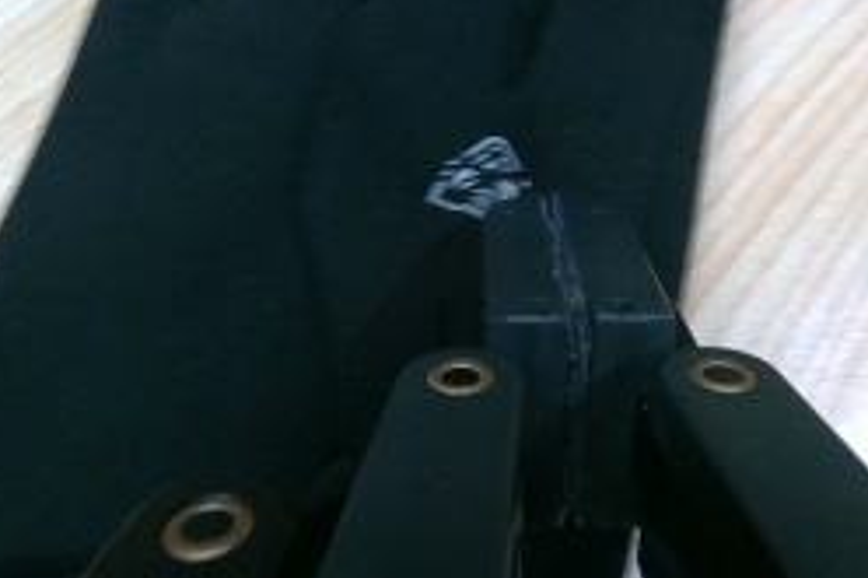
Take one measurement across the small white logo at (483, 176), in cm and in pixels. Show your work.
Real size ≈ 1.3 cm
Edges: (437, 205), (515, 158)
Size in pixels = √((515 - 437)² + (205 - 158)²) = 91 px
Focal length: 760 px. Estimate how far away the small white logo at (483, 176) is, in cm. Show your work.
Depth = focal length × real size / size in pixels = 760 × 1.3 / 91 = 10.9 cm
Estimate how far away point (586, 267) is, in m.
0.090
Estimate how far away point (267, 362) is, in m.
0.101
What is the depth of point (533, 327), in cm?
8.2
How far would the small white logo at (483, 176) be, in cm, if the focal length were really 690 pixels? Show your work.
Depth = focal length × real size / size in pixels = 690 × 1.3 / 91 = 9.9 cm
